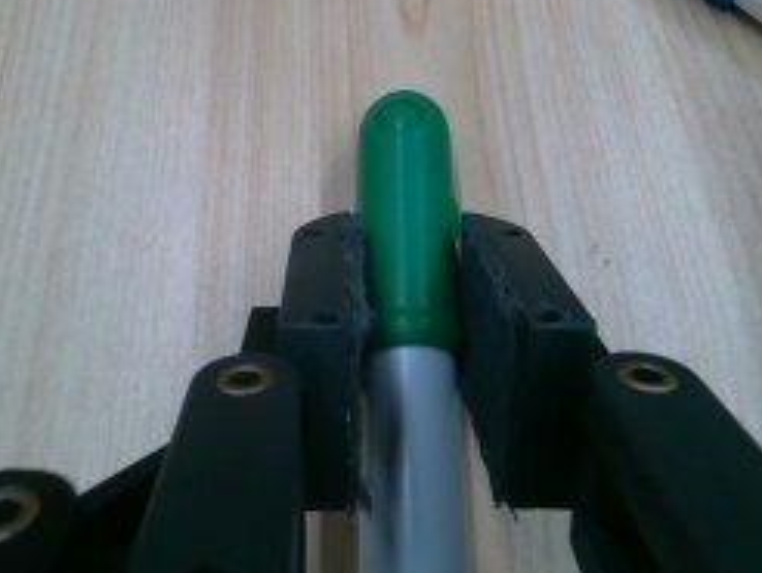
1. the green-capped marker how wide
14 millimetres
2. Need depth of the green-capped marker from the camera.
93 millimetres
